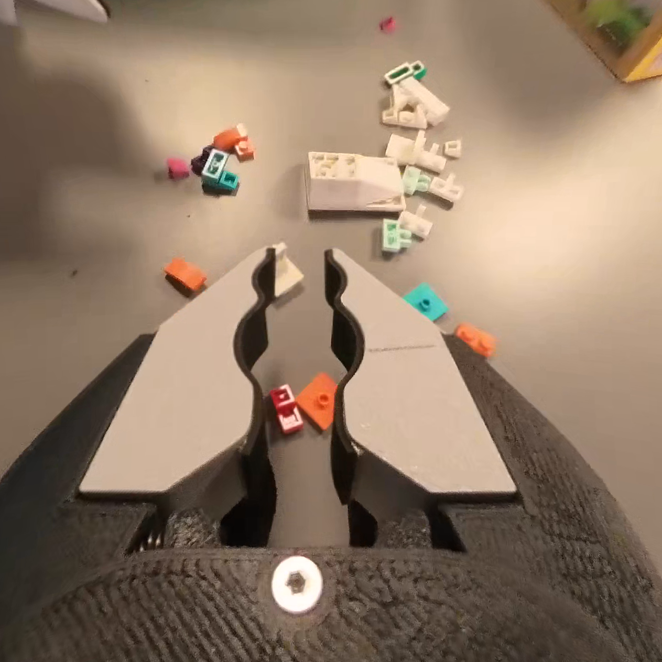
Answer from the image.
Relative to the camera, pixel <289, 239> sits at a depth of 19.2 centimetres.
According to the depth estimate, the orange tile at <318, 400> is 16.3 centimetres from the camera.
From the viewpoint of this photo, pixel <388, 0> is 27.6 centimetres away.
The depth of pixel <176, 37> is 22.8 centimetres.
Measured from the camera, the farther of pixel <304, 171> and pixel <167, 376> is pixel <304, 171>.
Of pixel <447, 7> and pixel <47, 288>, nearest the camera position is pixel <47, 288>.
